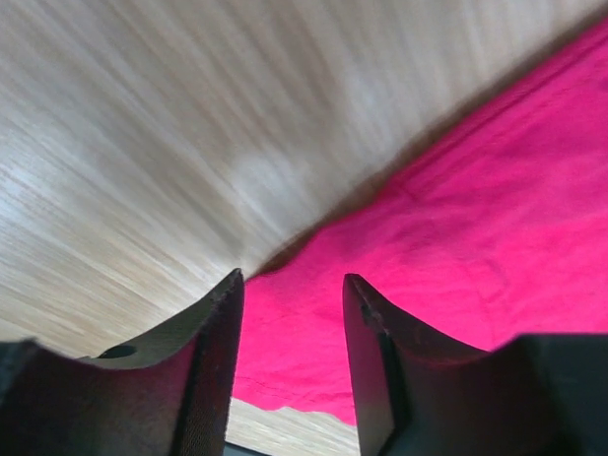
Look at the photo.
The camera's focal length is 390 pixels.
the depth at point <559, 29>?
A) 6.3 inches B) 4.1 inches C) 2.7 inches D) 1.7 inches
B

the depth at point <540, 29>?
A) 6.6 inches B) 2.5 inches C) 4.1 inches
C

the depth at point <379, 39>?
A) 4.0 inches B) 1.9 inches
A

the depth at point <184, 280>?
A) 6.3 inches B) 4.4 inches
A

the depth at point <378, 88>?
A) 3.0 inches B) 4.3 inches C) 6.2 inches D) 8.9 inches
B

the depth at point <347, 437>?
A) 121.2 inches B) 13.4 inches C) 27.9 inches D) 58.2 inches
B

